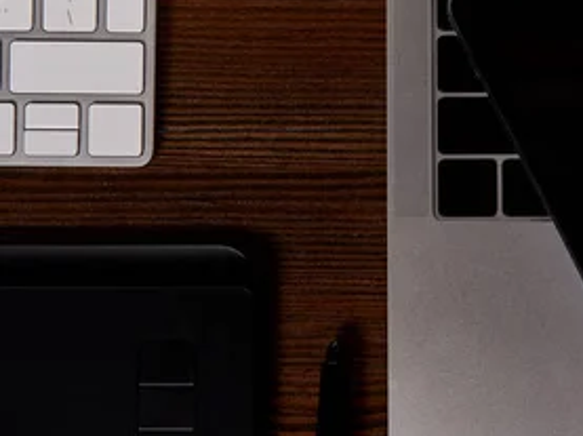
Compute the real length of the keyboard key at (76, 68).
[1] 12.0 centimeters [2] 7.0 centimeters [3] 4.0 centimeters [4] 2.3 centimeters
[3] 4.0 centimeters
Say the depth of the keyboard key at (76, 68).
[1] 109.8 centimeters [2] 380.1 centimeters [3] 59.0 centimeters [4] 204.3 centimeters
[3] 59.0 centimeters
